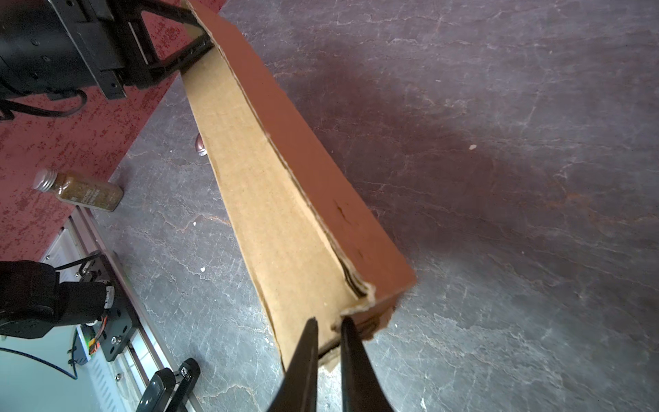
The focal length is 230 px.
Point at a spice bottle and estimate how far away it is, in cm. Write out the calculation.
Pixel: (80, 191)
Opposite edges: (74, 204), (82, 175)
Span in pixels = sqrt((82 - 74)^2 + (204 - 175)^2) = 30 px
Real span: about 5.4 cm
Distance from the camera = focal length * real span / span in pixels = 230 * 5.4 / 30 = 41.4 cm
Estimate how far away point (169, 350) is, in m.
0.340
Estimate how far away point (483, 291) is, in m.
0.219
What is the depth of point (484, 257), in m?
0.227
